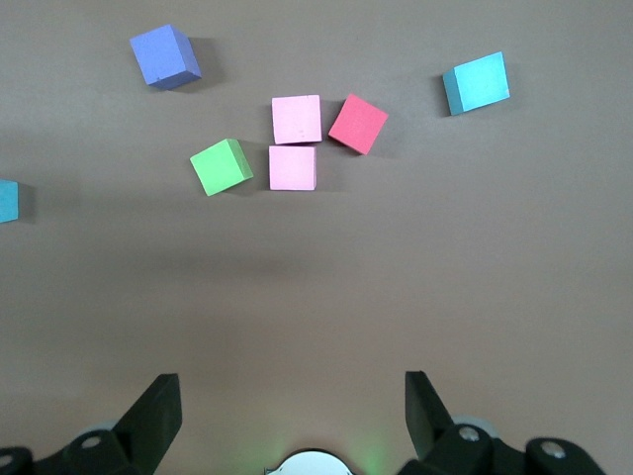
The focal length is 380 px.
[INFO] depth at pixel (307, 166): 530 millimeters
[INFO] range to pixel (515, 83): 541 millimeters
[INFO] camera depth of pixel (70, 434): 724 millimeters
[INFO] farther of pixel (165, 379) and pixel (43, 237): pixel (43, 237)
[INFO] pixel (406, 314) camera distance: 632 millimeters
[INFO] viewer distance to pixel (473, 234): 595 millimeters
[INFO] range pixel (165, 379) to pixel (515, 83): 591 millimeters
